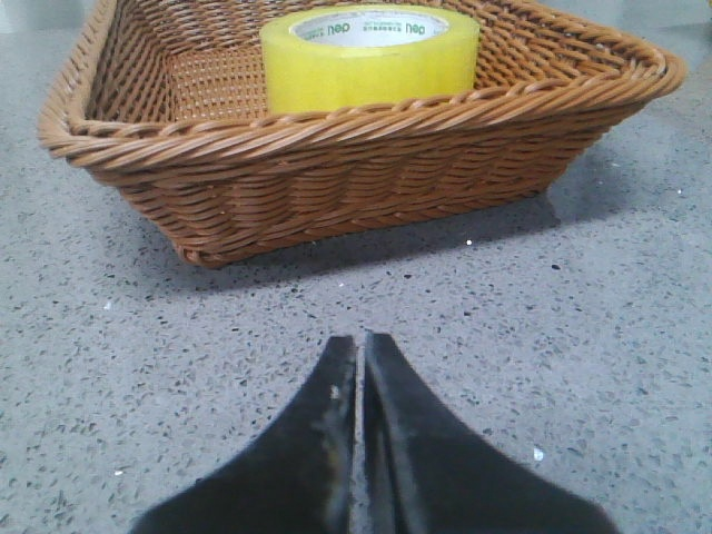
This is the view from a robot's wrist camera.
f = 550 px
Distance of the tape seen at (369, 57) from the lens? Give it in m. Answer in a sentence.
The z-distance from the camera to the tape seen at (369, 57) is 0.234 m.

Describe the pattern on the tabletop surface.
The grey surface is covered in small light and dark speckles.

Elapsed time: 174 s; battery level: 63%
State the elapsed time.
174 s

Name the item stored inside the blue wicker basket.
The basket is brown, not blue; it holds a roll of tape.

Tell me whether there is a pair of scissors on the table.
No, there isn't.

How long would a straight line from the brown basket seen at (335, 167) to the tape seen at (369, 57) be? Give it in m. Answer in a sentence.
Between the brown basket seen at (335, 167) and the tape seen at (369, 57), the distance is 0.072 m.

